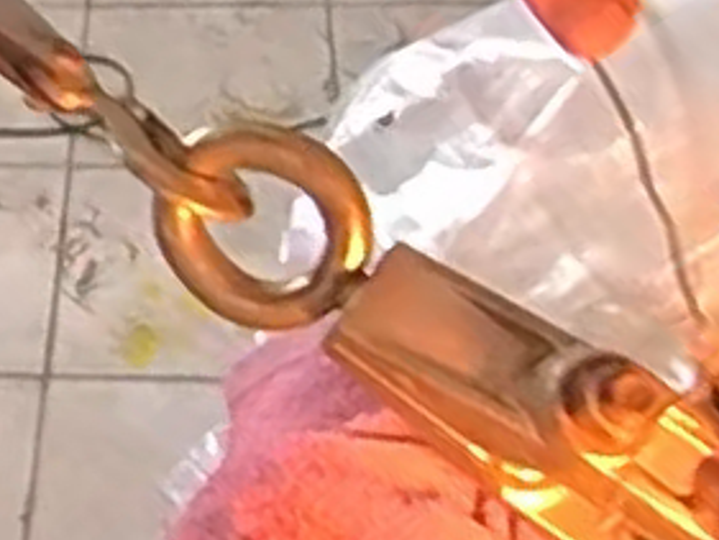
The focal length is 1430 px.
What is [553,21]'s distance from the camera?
325 millimetres

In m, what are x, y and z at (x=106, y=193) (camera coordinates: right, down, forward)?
(-0.276, -0.083, 1.559)

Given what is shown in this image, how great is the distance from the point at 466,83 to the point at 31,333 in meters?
0.929

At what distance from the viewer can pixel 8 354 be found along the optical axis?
144.3 centimetres

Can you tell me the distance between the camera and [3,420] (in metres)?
1.393

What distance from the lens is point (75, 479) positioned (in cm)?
134.1

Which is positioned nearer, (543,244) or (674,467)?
(674,467)

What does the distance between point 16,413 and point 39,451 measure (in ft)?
0.189

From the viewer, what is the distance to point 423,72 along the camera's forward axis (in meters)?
0.626

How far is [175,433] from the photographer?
4.485 ft

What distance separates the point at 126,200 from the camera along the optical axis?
5.057ft

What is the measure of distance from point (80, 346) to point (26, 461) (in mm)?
139

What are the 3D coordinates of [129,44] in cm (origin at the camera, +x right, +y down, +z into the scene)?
(-29.9, -29.5, 185.9)

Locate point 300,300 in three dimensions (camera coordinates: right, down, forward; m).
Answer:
(-0.019, 0.010, 0.461)

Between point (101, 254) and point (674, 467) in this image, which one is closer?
point (674, 467)

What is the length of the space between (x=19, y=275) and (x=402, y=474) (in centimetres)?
106.2

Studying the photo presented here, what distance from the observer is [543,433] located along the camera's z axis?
430mm

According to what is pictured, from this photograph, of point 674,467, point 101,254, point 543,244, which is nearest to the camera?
point 674,467

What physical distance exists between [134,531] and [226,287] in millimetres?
876

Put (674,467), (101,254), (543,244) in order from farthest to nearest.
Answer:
1. (101,254)
2. (543,244)
3. (674,467)

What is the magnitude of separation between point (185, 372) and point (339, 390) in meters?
0.866

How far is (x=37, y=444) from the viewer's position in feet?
4.500
